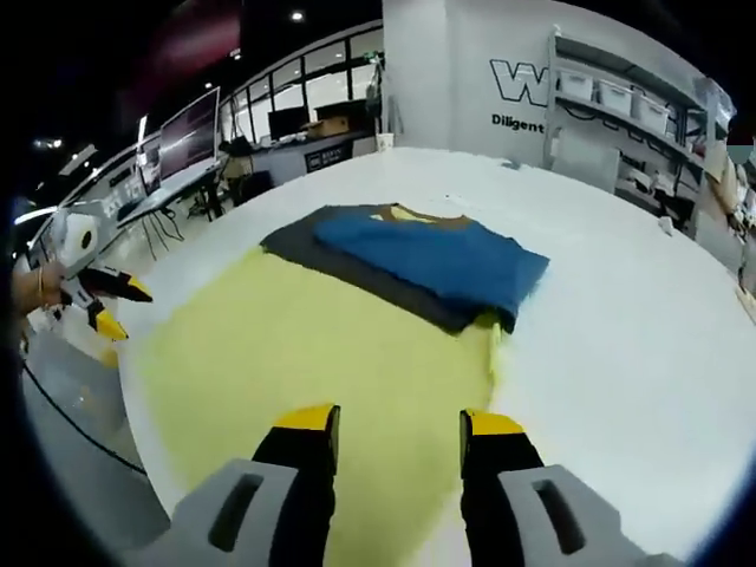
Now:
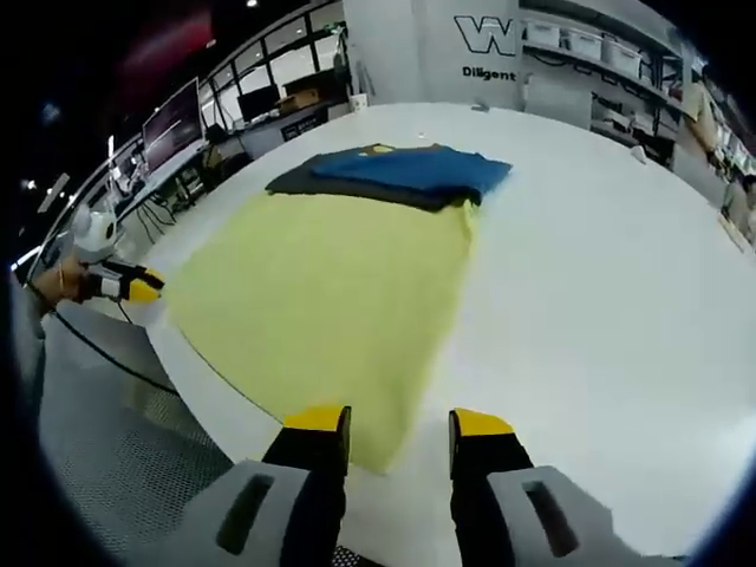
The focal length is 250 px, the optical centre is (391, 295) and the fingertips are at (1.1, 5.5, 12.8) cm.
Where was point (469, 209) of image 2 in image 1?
[498, 336]
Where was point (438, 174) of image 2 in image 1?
[463, 272]
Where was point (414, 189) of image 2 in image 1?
[430, 292]
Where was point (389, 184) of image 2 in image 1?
[400, 278]
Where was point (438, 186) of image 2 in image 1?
[461, 293]
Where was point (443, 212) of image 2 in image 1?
[464, 333]
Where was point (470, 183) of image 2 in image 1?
[502, 298]
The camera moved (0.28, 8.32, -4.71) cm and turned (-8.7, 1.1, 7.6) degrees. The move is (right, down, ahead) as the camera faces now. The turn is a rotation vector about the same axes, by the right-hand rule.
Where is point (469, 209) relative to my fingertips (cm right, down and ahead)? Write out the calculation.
Same point in image 1: (498, 336)
Lens distortion: too large to triangulate
Depth ~ 23.8 cm
Right of the camera ~ 8.0 cm
Down from the camera ~ -8.9 cm
From the fingertips = (right, down, depth) - fingertips = (8.0, -8.9, 23.8) - (1.1, 5.5, 12.8) = (6.9, -14.4, 11.0) cm
Would closing now pinch that exact spot? no
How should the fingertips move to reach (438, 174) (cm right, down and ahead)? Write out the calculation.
Same point in image 1: (463, 272)
Lens distortion: too large to triangulate
Depth ~ 28.6 cm
Right of the camera ~ 6.0 cm
Down from the camera ~ -15.4 cm
From the fingertips = (right, down, depth) - fingertips = (6.0, -15.4, 28.6) - (1.1, 5.5, 12.8) = (4.9, -20.9, 15.8) cm
Would closing now pinch that exact spot? no
